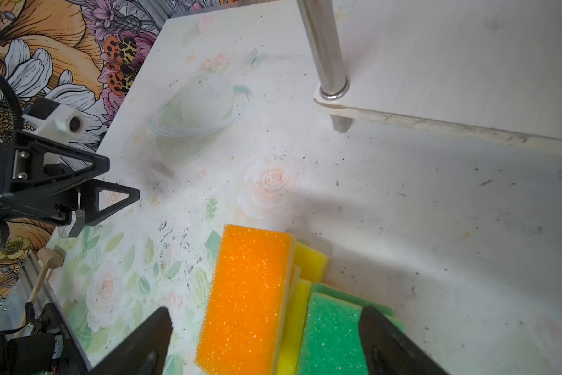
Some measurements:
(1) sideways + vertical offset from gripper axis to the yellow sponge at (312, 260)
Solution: right: 4.8 cm, down: 7.2 cm
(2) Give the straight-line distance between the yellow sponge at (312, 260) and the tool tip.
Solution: around 14.1 cm
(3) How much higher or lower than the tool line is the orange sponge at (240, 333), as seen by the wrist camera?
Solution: down: 8.4 cm
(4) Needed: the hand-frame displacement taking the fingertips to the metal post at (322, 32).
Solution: right: 4.2 cm, up: 12.0 cm, forward: 13.7 cm
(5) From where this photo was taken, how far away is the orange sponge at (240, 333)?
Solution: around 17.3 cm
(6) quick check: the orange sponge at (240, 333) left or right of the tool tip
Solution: left
